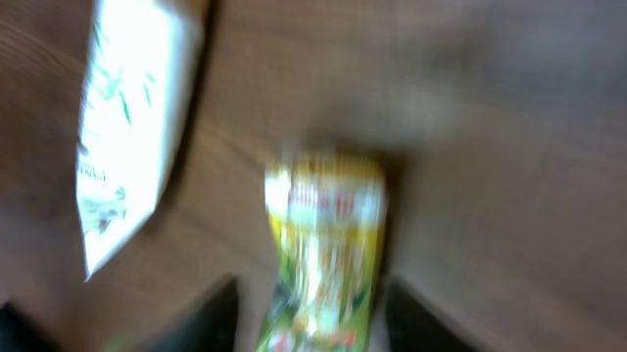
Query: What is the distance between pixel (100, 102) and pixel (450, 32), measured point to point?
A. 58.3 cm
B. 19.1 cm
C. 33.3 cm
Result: B
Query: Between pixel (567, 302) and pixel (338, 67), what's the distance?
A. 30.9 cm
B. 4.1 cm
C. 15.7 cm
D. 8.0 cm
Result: C
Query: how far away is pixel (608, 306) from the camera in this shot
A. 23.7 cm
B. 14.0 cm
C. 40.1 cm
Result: B
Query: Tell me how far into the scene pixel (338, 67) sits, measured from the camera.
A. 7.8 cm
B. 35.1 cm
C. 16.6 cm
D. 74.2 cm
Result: C
